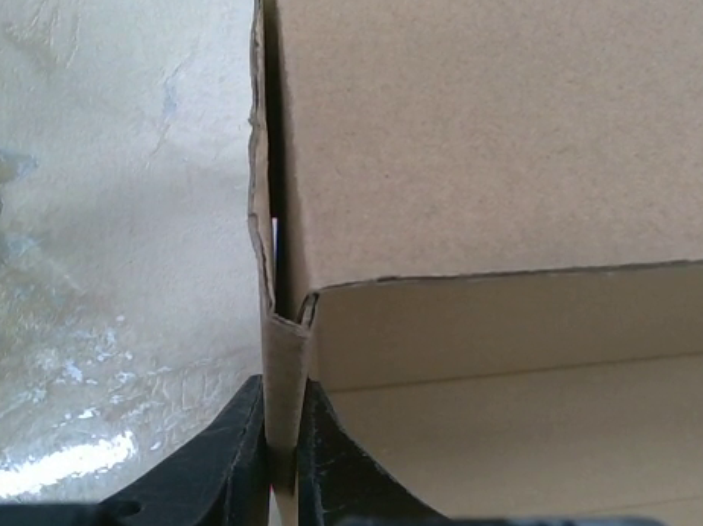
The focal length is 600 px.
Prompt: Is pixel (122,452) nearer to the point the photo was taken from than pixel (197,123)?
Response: yes

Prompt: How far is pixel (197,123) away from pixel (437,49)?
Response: 207 mm

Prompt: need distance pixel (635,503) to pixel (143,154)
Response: 259 mm

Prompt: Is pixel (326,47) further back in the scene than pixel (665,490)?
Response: no

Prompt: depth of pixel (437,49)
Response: 89 mm

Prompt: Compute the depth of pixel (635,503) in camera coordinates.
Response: 244 mm

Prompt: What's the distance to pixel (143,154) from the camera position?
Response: 266 mm

